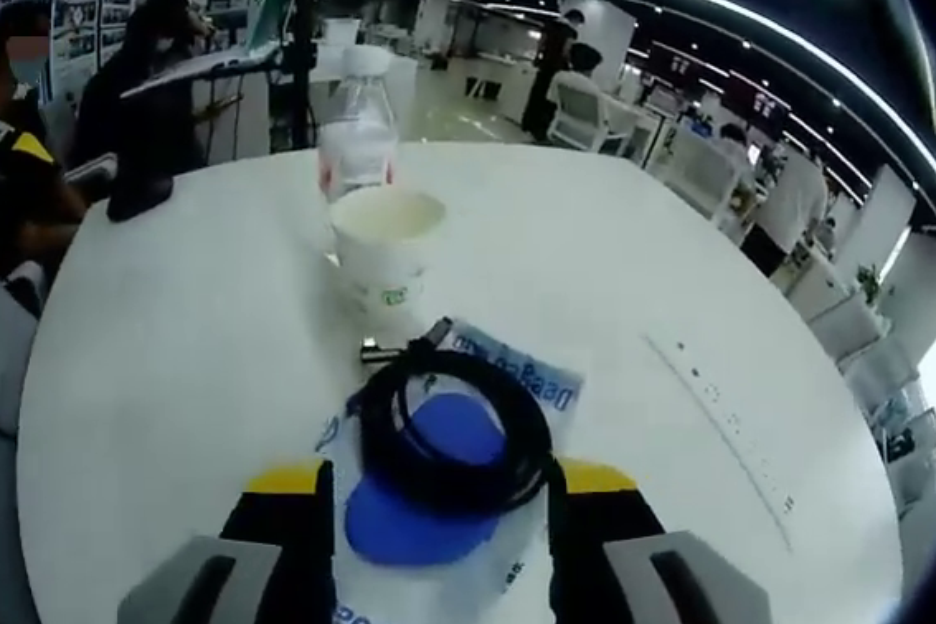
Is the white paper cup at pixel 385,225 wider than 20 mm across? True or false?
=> true
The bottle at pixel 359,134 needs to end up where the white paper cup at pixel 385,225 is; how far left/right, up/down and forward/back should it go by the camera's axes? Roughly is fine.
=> right 22 mm, down 69 mm, back 7 mm
